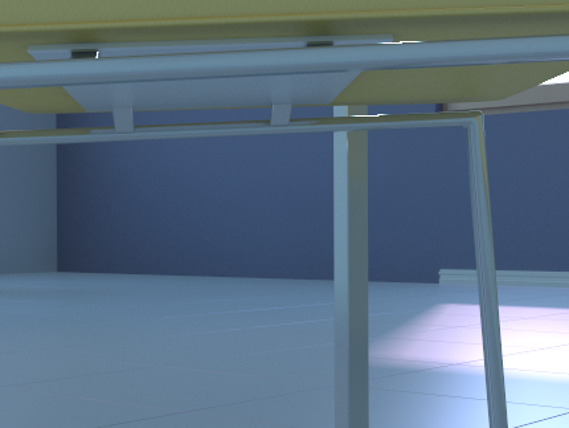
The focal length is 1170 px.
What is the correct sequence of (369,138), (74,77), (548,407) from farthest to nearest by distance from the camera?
(369,138) > (548,407) > (74,77)

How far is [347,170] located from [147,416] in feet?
2.00

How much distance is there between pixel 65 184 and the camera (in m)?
6.62

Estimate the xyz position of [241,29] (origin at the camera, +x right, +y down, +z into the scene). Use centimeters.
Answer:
(-2, -8, 54)

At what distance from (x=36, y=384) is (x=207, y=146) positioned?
4.20m

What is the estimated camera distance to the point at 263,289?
4670 millimetres

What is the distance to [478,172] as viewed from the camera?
2.92 feet

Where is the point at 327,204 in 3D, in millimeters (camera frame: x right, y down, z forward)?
(197, -43, 5500)

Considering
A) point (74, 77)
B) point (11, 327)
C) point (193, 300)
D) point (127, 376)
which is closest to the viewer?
point (74, 77)

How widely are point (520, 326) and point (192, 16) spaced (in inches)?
97.9

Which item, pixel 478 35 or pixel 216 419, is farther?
pixel 216 419

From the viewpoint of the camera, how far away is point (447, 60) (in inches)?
20.8

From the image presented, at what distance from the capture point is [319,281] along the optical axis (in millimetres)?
5360

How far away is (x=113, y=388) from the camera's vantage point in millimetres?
1764

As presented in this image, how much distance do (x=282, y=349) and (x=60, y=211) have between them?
14.7 feet

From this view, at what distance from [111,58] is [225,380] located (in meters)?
1.38

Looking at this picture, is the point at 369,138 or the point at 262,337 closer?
the point at 262,337

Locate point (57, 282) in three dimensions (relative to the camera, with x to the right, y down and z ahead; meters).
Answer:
(-1.04, 0.31, 5.29)

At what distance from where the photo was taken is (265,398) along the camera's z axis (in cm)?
168

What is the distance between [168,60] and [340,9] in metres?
0.08

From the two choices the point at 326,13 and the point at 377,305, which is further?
the point at 377,305

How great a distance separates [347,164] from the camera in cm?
102

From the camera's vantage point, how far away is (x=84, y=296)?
4.23 m
